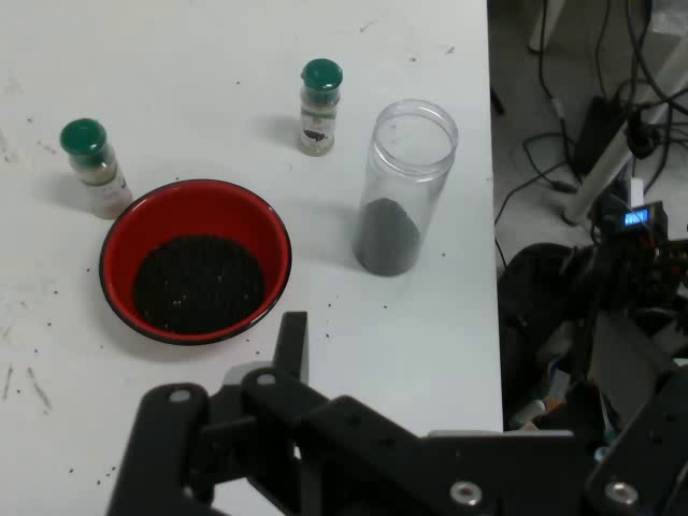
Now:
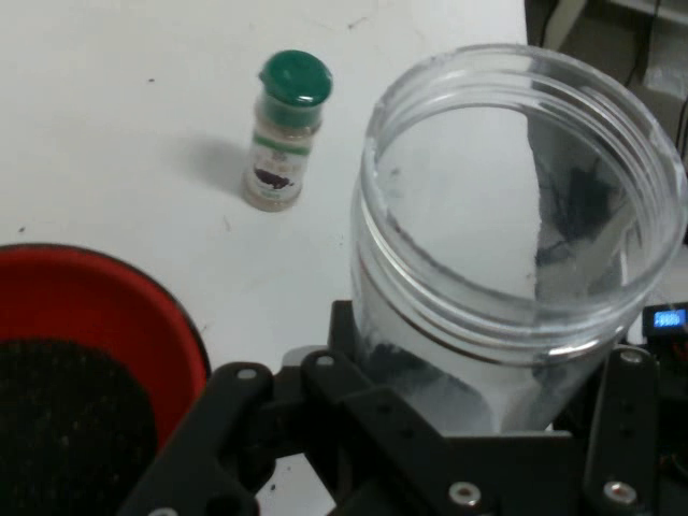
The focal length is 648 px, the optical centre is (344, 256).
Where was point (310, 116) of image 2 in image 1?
[332, 95]
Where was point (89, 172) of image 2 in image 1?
[209, 143]
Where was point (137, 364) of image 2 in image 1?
[249, 243]
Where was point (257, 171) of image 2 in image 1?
[305, 131]
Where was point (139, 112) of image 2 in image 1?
[232, 103]
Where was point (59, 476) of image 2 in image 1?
[218, 295]
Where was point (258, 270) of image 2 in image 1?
[312, 191]
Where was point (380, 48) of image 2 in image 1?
[382, 42]
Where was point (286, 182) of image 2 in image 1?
[323, 136]
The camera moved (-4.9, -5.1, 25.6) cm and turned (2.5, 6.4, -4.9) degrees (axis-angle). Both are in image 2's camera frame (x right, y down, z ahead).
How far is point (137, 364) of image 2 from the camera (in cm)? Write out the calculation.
Same point in image 1: (249, 243)
Lens distortion: small
With the camera's turn undone = (249, 243) rotated by (-2.5, -6.4, 4.9) degrees = (174, 260)
Parallax in y = 260 - 364 = -104 px
Pixels from centre = 260 - 256 = 4 px
Depth = (focal length × move down - pixels from centre × move ahead) / parallax = (648 × (-5.1) - 4 × 25.6) / (-104) = (-3304.8 - 102.4) / (-104) = -3407.2 / (-104) = 32.8 cm
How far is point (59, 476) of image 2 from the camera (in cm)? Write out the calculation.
Same point in image 1: (218, 295)
Lens distortion: small
With the camera's turn undone = (218, 295) rotated by (-2.5, -6.4, 4.9) degrees = (136, 311)
Parallax in y = 311 - 476 = -165 px
Pixels from centre = 311 - 256 = 55 px
Depth = (focal length × move down - pixels from centre × move ahead) / parallax = (648 × (-5.1) - 55 × 25.6) / (-165) = (-3304.8 - 1408) / (-165) = -4712.8 / (-165) = 28.6 cm
